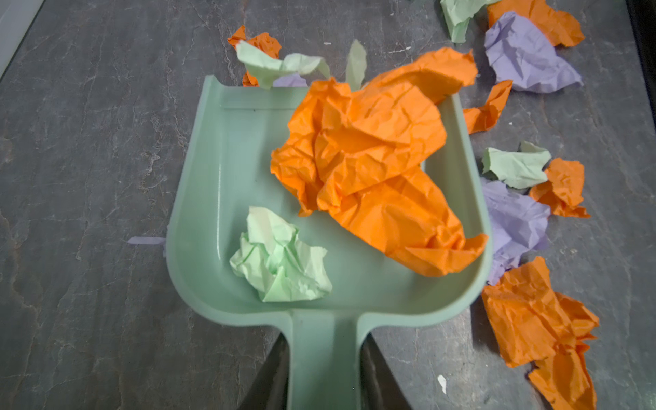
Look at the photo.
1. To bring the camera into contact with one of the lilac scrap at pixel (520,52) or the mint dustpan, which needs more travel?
The lilac scrap
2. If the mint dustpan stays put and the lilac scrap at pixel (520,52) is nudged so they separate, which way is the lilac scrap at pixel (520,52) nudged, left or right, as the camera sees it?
Right
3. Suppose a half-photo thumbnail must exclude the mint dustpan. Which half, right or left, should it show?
Right
